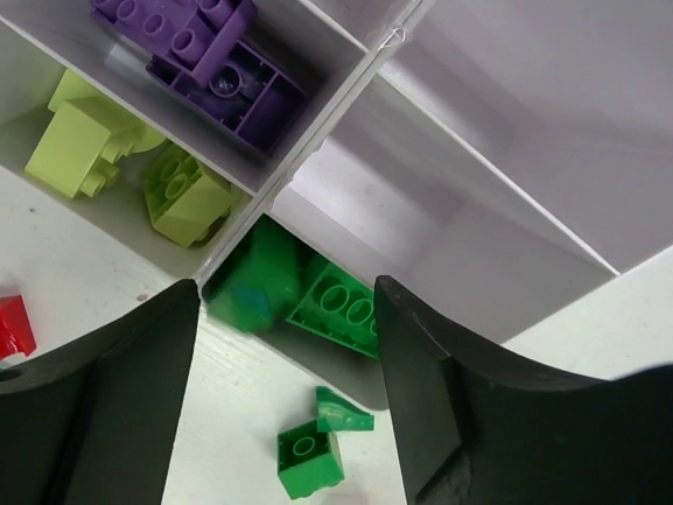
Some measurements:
- the purple brick at [179, 14] horizontal side vs hand: left
- the white six-compartment plastic tray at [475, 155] lateral position vs fingertips (centimetres; count right as positive): 5
- the red four-stud plastic brick at [0, 321] lateral position vs fingertips (centimetres; use signs: + is right): -15
